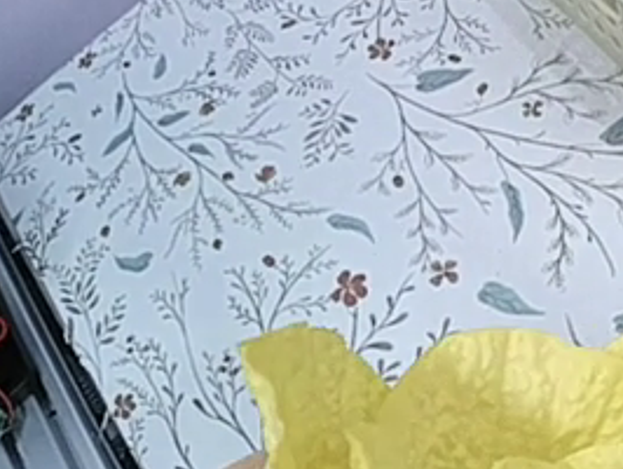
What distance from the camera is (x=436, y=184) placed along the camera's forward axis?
39.8 centimetres

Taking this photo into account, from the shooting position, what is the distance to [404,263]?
0.379 metres

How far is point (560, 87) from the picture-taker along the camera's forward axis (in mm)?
401

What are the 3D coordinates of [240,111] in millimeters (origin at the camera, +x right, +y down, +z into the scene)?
(-43, -76, 488)

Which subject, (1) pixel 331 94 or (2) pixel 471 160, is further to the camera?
(1) pixel 331 94

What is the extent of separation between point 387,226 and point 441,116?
0.073 meters

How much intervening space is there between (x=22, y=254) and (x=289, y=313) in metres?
0.208

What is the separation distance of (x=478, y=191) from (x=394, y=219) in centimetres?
4.4

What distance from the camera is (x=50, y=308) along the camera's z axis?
0.461m

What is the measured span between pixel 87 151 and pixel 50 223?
0.198 ft

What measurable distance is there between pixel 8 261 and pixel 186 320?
0.157 metres

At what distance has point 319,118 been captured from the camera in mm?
456

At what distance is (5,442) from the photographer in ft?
1.338

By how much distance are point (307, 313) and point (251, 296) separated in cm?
3.5

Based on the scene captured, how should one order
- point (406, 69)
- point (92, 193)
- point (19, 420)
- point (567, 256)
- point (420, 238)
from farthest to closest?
point (92, 193) → point (406, 69) → point (19, 420) → point (420, 238) → point (567, 256)

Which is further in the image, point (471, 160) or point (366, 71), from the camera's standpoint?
point (366, 71)

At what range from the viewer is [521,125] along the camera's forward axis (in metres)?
0.399

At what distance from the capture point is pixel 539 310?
337 millimetres

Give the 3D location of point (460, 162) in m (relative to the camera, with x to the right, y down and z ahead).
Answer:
(0.075, -0.036, 0.400)

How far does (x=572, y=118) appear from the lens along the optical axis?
387mm

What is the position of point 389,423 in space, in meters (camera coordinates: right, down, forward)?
(0.017, 0.039, 0.164)

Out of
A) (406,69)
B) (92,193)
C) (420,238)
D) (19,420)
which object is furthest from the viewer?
(92,193)

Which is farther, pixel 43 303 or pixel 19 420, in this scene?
pixel 43 303
